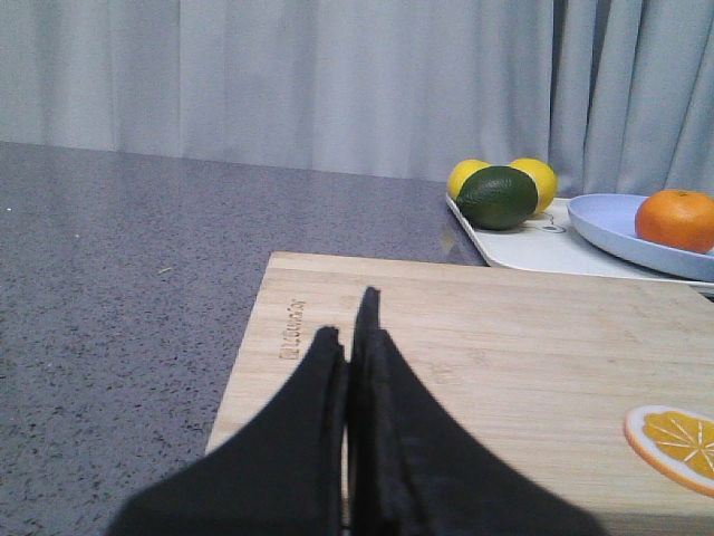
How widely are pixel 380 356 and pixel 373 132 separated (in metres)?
0.691

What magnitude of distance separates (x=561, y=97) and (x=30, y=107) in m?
0.722

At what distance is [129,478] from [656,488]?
20.8 cm

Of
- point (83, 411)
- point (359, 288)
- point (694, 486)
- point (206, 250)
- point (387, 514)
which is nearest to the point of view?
point (387, 514)

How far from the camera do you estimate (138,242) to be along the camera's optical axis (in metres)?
0.460

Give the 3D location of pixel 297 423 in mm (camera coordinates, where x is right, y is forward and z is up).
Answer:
(-9, 79, -26)

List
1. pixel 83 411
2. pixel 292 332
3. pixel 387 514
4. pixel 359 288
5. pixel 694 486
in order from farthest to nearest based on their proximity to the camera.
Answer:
pixel 359 288 → pixel 292 332 → pixel 83 411 → pixel 694 486 → pixel 387 514

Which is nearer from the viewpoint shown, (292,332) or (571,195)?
(292,332)

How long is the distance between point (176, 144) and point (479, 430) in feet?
2.124

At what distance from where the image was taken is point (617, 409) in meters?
0.266

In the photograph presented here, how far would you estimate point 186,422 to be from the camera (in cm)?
25.2

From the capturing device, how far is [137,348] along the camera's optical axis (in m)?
0.307

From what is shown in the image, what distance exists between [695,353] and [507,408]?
14.8 cm

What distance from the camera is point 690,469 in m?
0.223

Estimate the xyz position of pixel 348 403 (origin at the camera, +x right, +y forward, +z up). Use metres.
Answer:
(-0.002, 0.120, -0.035)

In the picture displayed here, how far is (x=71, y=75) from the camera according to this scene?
0.728 metres

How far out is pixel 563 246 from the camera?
550 mm

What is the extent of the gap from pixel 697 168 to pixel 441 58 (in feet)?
1.356

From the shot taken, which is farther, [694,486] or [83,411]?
[83,411]

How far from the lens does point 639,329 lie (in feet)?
1.154

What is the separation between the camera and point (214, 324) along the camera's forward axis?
341 millimetres

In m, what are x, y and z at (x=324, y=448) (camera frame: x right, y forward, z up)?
(-0.005, 0.074, -0.028)

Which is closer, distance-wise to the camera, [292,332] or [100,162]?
[292,332]
